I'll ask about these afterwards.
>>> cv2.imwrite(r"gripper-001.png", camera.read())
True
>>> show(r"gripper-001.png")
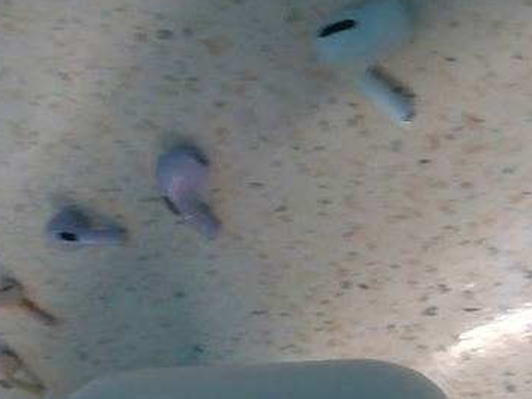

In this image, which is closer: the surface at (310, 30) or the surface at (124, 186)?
surface at (310, 30)

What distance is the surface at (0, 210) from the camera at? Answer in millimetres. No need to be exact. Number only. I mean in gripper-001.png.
244

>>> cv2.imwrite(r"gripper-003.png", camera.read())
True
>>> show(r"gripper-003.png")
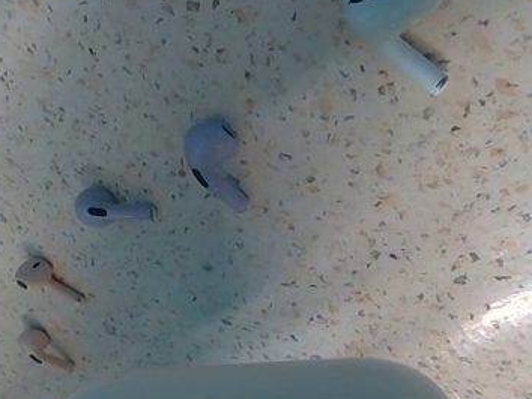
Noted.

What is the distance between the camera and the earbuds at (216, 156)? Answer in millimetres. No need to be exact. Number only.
184

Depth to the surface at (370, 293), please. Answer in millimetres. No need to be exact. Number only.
197

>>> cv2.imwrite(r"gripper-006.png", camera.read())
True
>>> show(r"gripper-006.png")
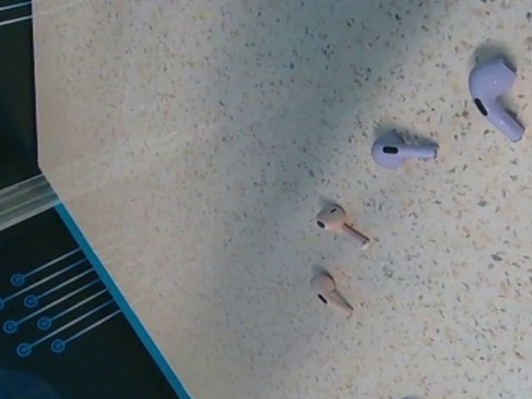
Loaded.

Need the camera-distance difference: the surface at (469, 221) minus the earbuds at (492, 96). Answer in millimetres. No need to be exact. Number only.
45

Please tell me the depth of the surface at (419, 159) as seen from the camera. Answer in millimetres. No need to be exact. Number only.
275

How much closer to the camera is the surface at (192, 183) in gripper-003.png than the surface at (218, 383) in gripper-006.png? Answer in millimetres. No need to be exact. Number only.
404

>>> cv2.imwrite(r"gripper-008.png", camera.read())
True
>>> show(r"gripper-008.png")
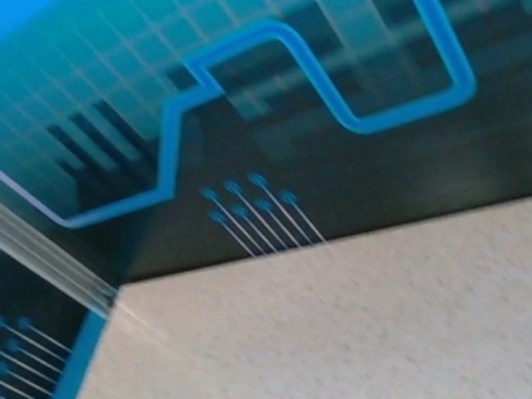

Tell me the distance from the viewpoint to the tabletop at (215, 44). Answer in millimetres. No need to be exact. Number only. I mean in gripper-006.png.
367

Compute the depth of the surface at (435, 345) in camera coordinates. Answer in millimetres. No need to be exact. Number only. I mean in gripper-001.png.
183

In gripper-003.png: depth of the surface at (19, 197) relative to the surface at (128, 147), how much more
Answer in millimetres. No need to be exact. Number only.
44

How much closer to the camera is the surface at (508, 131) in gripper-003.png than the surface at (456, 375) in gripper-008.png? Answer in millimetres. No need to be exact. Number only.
378

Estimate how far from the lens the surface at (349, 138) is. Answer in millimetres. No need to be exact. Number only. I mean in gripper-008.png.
605

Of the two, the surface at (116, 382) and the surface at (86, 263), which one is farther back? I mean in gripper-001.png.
surface at (86, 263)

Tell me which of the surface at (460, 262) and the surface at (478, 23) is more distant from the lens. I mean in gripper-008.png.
surface at (460, 262)

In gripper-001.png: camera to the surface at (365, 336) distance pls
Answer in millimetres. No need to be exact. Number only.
193

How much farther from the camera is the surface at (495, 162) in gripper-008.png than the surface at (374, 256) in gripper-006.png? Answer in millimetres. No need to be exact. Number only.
257

